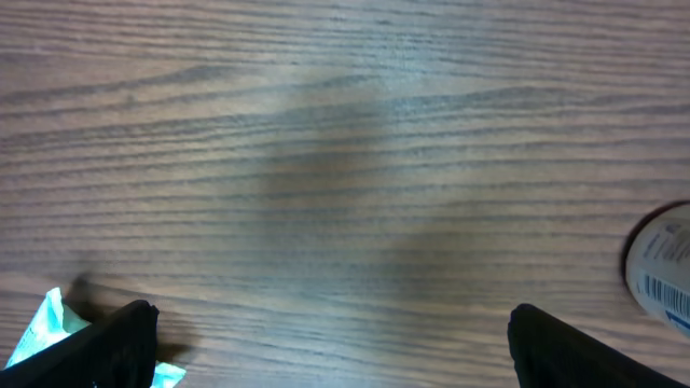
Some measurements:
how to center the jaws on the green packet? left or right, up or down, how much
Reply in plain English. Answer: Move the gripper 144 mm to the left and 61 mm down.
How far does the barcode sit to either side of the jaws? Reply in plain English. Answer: My estimate is 149 mm to the right.
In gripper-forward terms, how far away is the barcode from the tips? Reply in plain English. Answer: Close to 58 mm.
